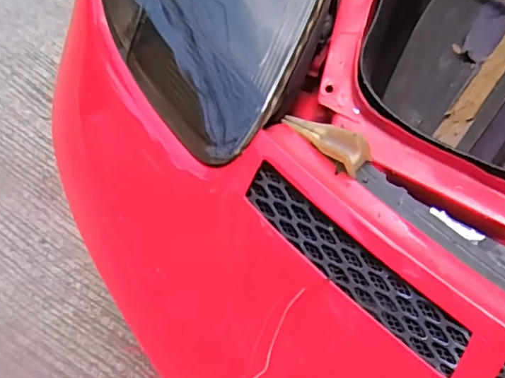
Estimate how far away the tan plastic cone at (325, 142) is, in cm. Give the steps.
Edges: (286, 116), (357, 172)
Real size ~ 7.9 cm
Size in pixels = sqrt((357 - 286)**2 + (172 - 116)**2) = 90 px
Focal length ~ 530 px
Depth = focal length * real size / size in pixels = 530 * 7.9 / 90 = 46.5 cm
